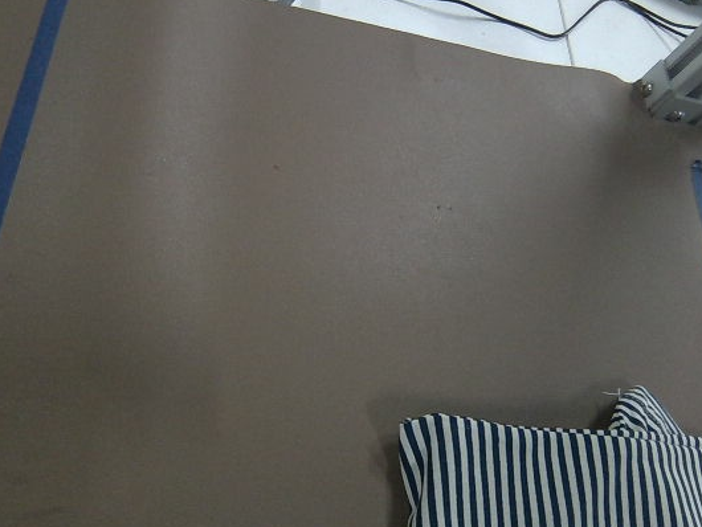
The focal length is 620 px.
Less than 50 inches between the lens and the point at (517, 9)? yep
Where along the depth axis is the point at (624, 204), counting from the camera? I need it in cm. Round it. 38 centimetres
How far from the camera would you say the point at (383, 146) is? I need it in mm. 343 millimetres
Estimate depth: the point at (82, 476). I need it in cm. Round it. 24 centimetres
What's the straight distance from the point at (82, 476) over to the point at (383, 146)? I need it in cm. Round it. 22 centimetres
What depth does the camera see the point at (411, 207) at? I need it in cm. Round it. 33 centimetres
